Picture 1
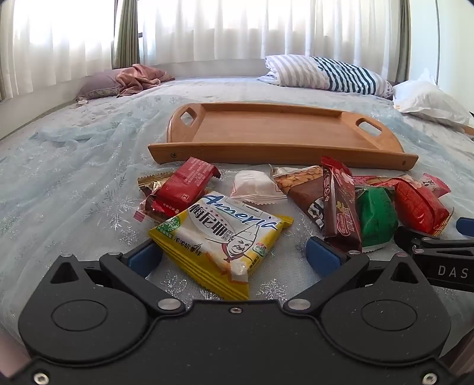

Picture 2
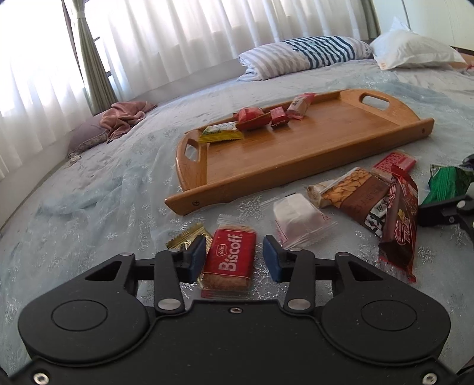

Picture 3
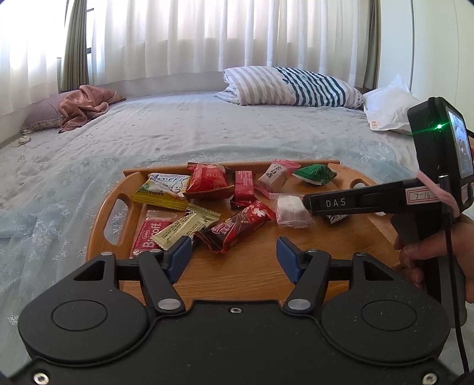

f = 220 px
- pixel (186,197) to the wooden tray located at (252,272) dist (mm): 125
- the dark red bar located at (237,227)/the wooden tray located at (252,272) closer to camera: wooden tray
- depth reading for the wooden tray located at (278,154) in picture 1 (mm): 253
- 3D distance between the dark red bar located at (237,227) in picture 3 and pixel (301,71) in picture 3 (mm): 1374
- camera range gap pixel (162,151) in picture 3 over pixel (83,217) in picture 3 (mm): 226
